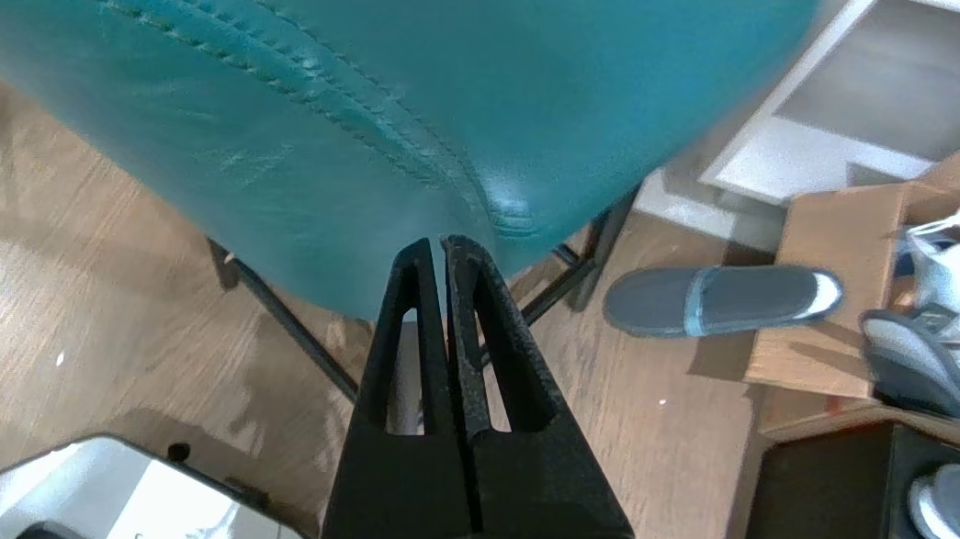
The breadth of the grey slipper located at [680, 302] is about 8.9 cm.
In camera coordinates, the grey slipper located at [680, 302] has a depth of 79.1 cm.
